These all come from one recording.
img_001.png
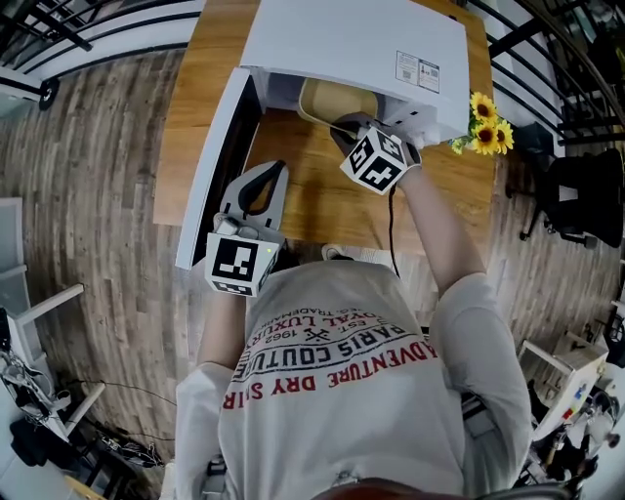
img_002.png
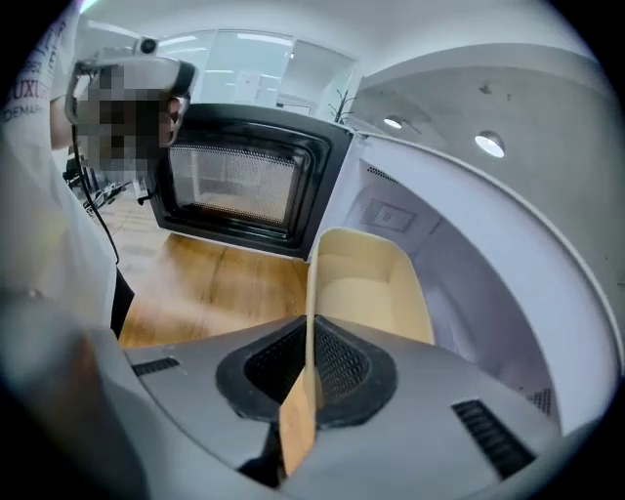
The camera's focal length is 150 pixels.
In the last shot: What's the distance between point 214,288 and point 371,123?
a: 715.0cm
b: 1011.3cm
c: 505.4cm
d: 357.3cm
c
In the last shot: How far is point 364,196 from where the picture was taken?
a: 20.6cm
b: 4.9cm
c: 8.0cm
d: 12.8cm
a
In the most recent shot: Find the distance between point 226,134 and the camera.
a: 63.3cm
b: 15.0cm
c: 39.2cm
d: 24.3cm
b
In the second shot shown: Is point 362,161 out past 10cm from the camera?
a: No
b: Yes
b
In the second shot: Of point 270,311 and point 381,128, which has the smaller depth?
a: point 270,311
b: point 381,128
a
